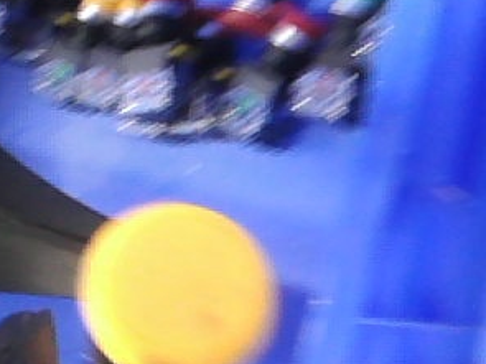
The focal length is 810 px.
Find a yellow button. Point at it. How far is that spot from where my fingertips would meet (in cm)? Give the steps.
Where the fingertips would meet: at (317, 363), depth ≈ 11.7 cm
Yellow button: at (175, 279), depth ≈ 16.6 cm
Forward = object depth - fingertip depth = 16.6 - 11.7 = 4.9 cm
Right of the fingertips ≈ -2.8 cm
Down from the fingertips ≈ -0.4 cm
Distance = sqrt(forward^2 + right^2 + down^2) = sqrt(4.9^2 + (-2.8)^2 + (-0.4)^2) = 5.7 cm
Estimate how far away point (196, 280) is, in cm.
16.7
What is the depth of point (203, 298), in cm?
16.6
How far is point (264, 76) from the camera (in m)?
0.436
